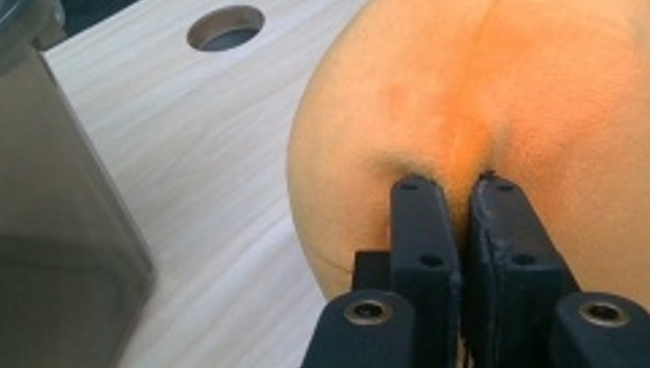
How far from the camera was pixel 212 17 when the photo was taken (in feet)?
1.30

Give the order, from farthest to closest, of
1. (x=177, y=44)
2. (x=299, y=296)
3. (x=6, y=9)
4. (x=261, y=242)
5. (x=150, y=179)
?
(x=177, y=44) → (x=150, y=179) → (x=261, y=242) → (x=299, y=296) → (x=6, y=9)

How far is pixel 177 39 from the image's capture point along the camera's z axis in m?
0.38

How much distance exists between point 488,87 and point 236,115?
229 mm

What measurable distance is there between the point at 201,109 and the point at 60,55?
0.13 meters

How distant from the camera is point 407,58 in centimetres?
11.7

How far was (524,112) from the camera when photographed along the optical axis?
0.10 meters

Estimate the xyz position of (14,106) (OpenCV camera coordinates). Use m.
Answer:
(-0.087, -0.022, 0.180)

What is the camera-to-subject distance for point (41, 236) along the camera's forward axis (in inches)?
7.73

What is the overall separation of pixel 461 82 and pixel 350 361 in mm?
63

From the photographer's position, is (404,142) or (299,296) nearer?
(404,142)

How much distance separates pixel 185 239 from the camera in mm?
270

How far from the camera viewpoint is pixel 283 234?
0.26 m

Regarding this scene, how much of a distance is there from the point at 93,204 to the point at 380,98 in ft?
0.46

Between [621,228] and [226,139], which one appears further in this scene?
[226,139]

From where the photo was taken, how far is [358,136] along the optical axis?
11.4 centimetres

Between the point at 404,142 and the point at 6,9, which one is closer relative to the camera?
the point at 404,142

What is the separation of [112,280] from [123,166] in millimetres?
92

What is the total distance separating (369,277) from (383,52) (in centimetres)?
5.5

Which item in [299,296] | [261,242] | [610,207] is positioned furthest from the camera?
[261,242]

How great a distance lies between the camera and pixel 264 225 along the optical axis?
265mm

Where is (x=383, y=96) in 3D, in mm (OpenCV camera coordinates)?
(12, -17, 115)

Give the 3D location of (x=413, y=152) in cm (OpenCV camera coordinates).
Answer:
(1.6, -0.6, 10.5)
